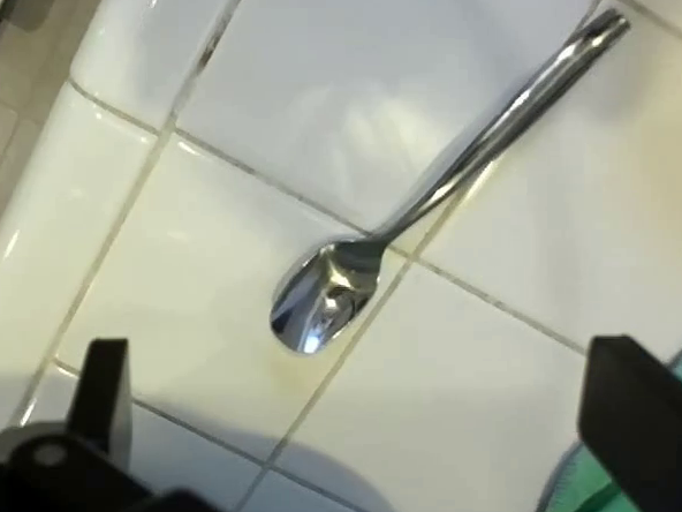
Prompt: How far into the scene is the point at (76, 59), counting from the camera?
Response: 29.6 cm.

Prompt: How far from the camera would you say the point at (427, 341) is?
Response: 34.4 cm.

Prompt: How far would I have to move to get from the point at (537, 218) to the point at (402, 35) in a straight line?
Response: 8.6 cm.

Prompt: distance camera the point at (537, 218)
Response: 32.7 cm.

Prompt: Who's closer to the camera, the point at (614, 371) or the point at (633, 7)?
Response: The point at (614, 371).

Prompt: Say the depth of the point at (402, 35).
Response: 29.6 cm.

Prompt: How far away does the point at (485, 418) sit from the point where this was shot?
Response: 36.0 cm.

